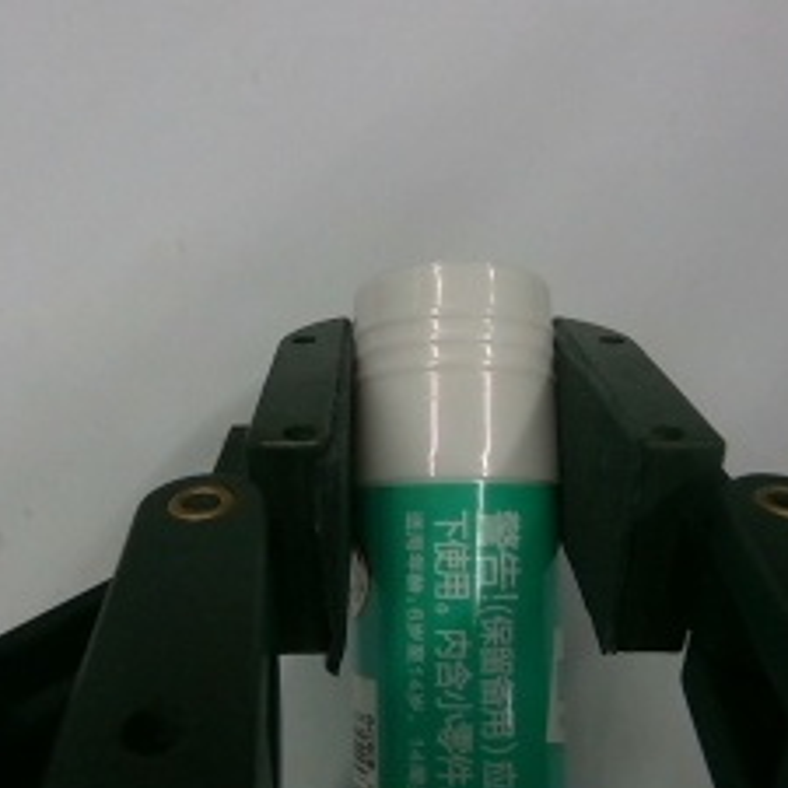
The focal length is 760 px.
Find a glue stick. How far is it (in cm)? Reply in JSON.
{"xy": [457, 740], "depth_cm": 7.4}
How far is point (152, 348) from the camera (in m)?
0.13
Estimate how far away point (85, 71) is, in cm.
15.0
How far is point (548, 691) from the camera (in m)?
0.08
